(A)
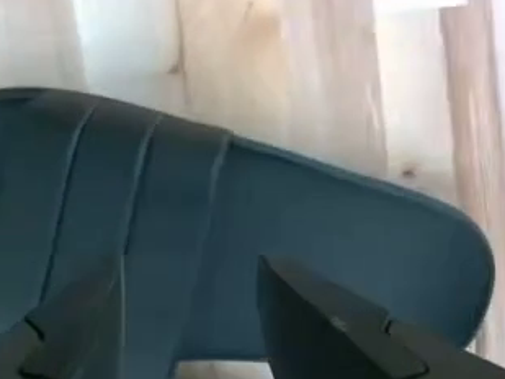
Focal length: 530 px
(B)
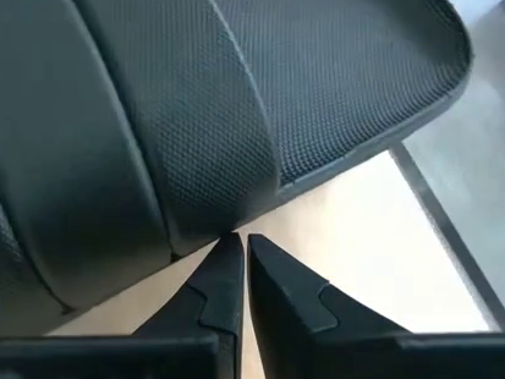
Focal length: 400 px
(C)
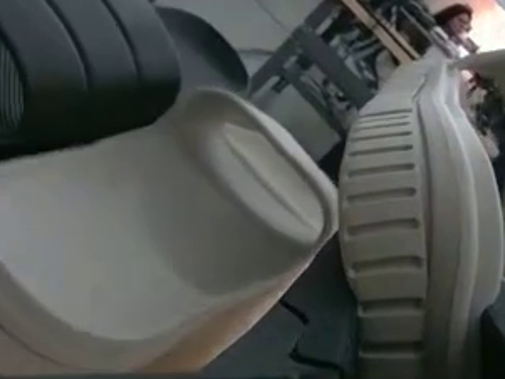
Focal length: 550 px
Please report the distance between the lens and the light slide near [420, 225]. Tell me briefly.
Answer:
Somewhere near 0.080 m.
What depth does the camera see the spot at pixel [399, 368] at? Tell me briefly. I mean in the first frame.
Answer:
Depth: 0.066 m.
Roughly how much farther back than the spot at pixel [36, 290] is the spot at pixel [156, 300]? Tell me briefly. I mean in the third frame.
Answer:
Close to 0.033 m.
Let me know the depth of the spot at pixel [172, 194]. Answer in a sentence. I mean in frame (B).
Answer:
That's 0.088 m.
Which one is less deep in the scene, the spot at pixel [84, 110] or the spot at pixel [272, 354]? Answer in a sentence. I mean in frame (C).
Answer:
The spot at pixel [272, 354] is nearer the lens.
